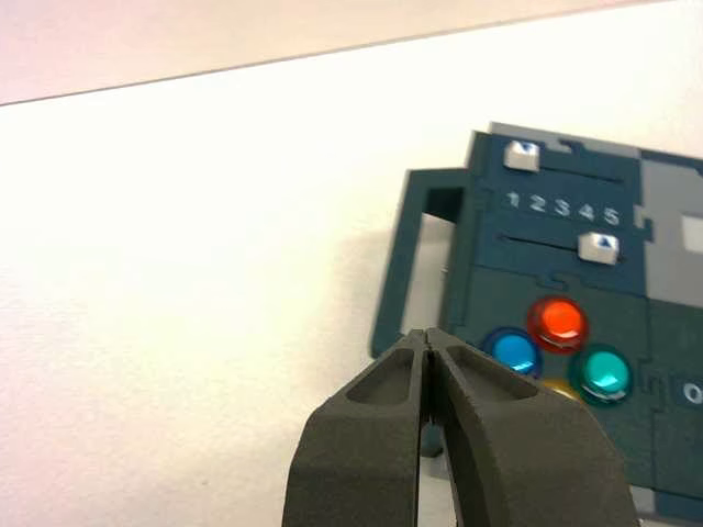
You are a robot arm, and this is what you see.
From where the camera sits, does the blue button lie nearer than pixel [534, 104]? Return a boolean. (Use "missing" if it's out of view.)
true
